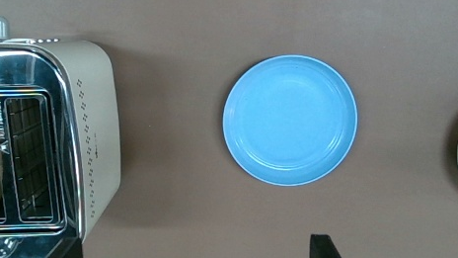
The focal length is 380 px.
Prompt: In this wrist photo, which way must the toaster be shifted sideways to sit at the horizontal centre?
Response: right

Prompt: is the toaster left or right of the blue plate seen at (291, 114) in this picture?
Response: left

Prompt: Would getting the toaster to the blue plate seen at (291, 114) involve moving it closer to the camera or farther from the camera?
Response: farther

